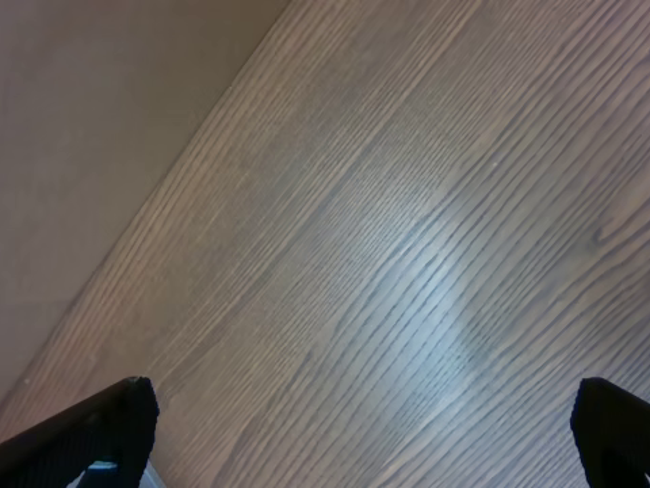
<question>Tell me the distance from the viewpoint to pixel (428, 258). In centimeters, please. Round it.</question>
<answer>about 39 cm</answer>
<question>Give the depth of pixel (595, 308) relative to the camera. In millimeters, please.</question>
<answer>about 339 mm</answer>
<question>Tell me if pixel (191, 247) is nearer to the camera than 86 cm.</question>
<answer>yes</answer>
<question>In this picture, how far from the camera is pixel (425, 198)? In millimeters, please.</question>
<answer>about 395 mm</answer>
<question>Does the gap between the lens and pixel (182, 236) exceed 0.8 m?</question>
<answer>no</answer>
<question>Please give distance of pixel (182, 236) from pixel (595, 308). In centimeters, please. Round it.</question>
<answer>about 41 cm</answer>
